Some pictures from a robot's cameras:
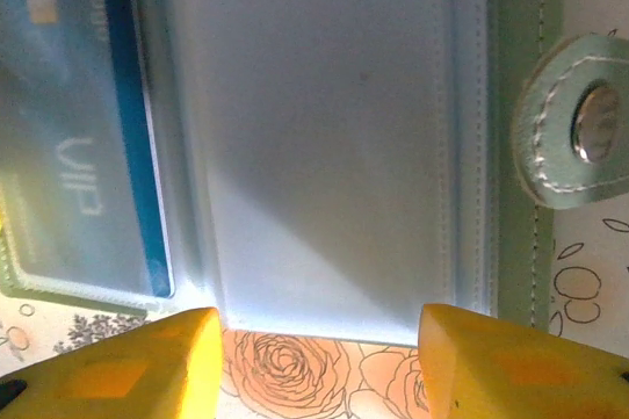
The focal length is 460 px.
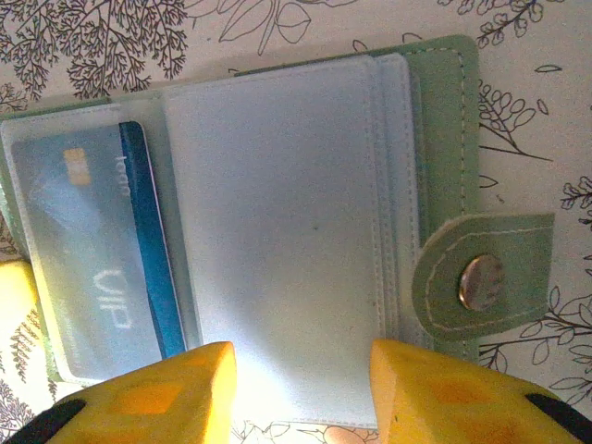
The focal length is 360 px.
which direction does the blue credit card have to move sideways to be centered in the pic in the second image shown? right
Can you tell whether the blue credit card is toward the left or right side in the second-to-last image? left
